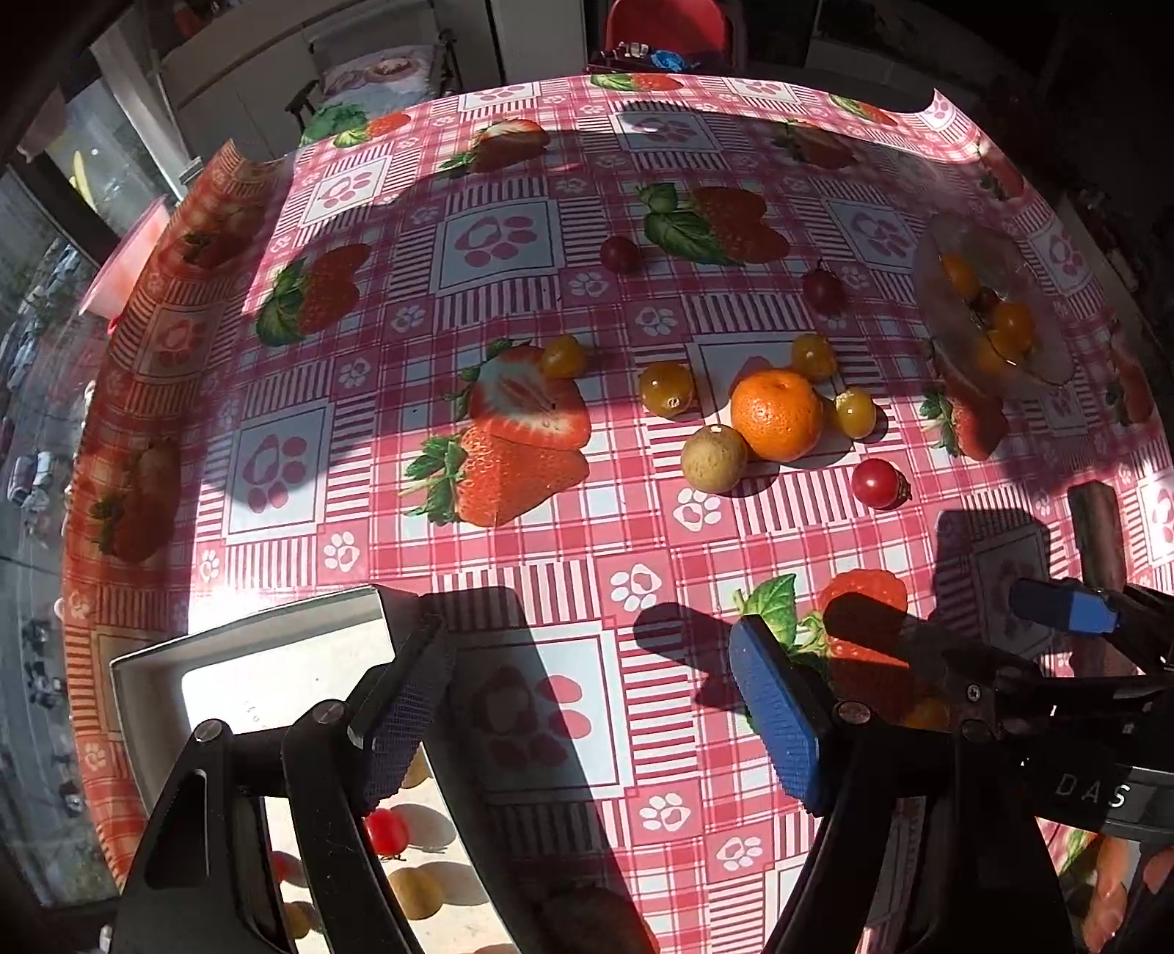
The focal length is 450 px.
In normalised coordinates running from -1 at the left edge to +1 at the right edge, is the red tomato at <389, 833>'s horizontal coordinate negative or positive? Negative.
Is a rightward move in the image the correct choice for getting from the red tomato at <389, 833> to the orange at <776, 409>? Yes.
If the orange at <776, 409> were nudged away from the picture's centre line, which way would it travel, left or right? Right.
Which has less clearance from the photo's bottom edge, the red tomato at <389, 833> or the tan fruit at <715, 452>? The red tomato.
